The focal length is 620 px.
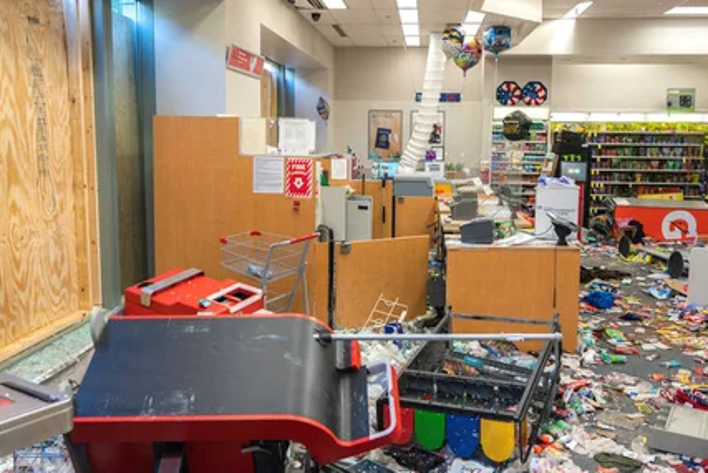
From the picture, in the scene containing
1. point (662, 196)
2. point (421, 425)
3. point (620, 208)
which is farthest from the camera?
point (662, 196)

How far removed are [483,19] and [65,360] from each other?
8.21m

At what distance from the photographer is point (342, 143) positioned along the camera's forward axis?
1361 centimetres

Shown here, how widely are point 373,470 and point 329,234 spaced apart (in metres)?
2.44

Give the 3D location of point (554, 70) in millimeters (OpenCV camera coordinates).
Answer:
(4280, -3534, 12958)

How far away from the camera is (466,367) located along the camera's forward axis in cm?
399

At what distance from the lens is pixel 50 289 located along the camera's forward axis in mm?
4566

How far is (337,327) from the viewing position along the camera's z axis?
16.8 ft

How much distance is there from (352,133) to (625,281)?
7.74 meters

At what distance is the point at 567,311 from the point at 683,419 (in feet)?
4.16

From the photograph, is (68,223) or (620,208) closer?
(68,223)

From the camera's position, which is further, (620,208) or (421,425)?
(620,208)

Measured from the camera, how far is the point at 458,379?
3285 mm

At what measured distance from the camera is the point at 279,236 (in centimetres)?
518

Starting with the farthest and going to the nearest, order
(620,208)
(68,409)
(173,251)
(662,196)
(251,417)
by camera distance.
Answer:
(662,196), (620,208), (173,251), (251,417), (68,409)

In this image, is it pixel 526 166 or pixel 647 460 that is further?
pixel 526 166

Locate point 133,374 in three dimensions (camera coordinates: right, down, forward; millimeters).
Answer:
(-725, 452, 2081)

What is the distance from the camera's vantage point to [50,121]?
4.45 m

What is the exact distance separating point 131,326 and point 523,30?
9.29 meters

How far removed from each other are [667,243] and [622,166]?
13.6ft

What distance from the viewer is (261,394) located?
1.96 meters

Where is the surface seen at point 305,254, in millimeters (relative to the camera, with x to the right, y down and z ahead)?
(-358, 135, 4669)

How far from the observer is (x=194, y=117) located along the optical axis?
5.23m
